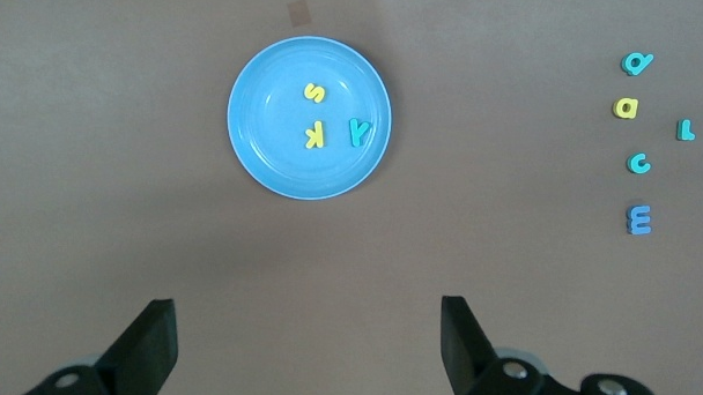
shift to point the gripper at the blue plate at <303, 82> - left 3.4 centimetres / up 9.4 centimetres
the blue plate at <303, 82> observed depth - 55.4 centimetres
